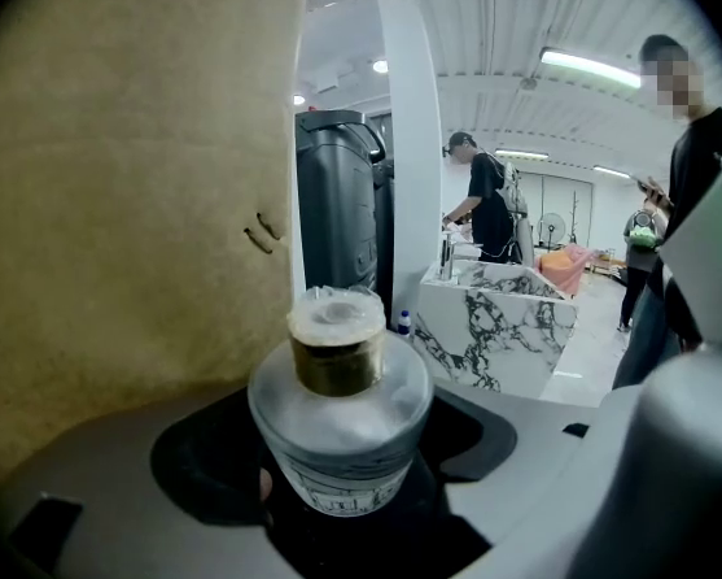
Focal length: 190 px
[request] Can you tell me which is farther away, the island near <504, 321> or the dull brass-toned metal collar near <337, 364>?
[reply] island
[request] Depth reading at the spot at <463, 340>? (in centimeters)
[reply] 54.1
[request] Distance, the dull brass-toned metal collar near <337, 364> to the island near <504, 321>? (in centimeters)
[reply] 57.8
[request] How much depth separates the spot at <272, 231> from the spot at <403, 307>? (in centimeters)
[reply] 109.4
[request] Of the spot at <281, 173> and the spot at <381, 210>, which sits deeper in the scene?
[reply] spot at <381, 210>
[request] How far into the scene is the spot at <377, 120>, counting from the camera? (in centimeters)
[reply] 448.4
